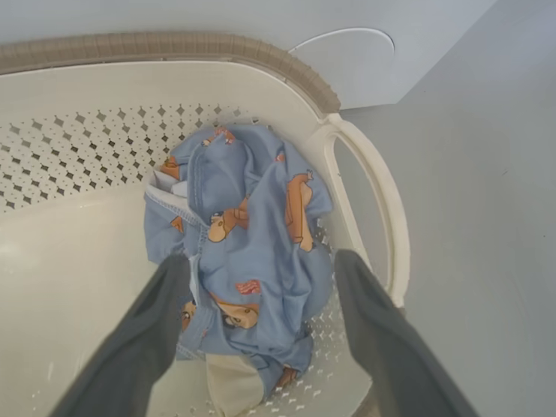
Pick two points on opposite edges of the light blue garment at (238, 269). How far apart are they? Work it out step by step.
True span: about 14.8 cm
Endpoints: (238, 126), (238, 353)
Span in the image = 353 - 126 = 227 px
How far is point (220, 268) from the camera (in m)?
0.22
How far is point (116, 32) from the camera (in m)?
0.20
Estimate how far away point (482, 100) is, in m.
0.43
